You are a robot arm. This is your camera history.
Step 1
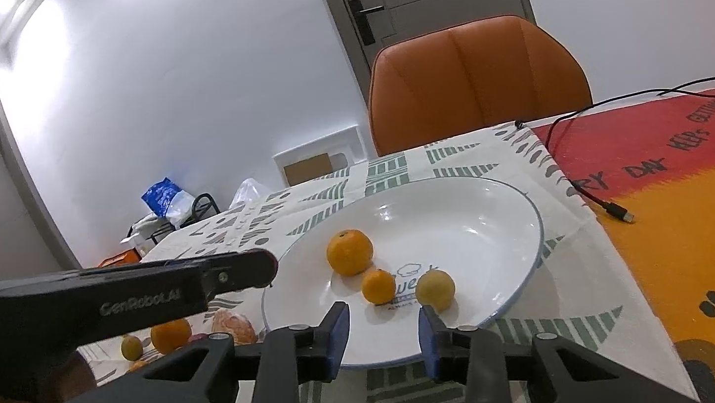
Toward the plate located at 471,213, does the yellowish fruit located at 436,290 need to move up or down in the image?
up

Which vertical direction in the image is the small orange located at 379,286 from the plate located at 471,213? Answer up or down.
down

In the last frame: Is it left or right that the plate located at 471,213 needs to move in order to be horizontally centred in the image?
left

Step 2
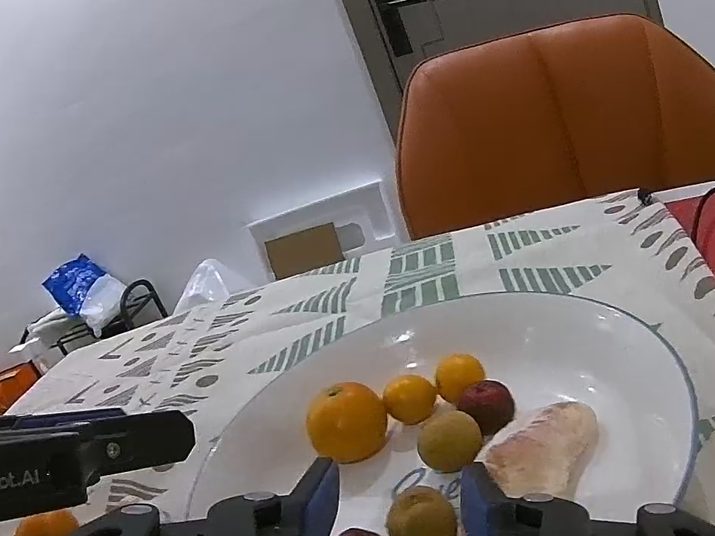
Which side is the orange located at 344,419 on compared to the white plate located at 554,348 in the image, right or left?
left

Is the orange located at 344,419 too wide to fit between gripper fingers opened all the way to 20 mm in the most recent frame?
Yes

